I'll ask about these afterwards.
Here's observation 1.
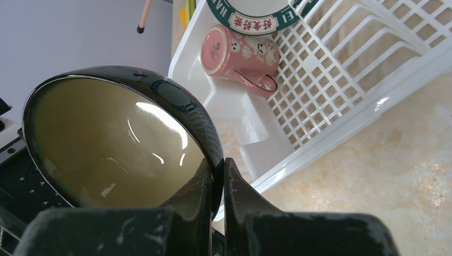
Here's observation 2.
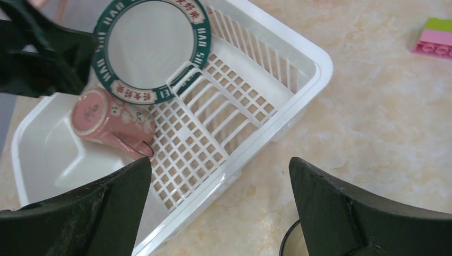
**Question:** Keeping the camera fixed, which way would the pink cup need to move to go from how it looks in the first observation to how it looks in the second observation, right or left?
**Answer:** left

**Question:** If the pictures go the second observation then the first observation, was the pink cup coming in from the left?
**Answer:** yes

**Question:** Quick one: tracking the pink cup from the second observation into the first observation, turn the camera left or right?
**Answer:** right

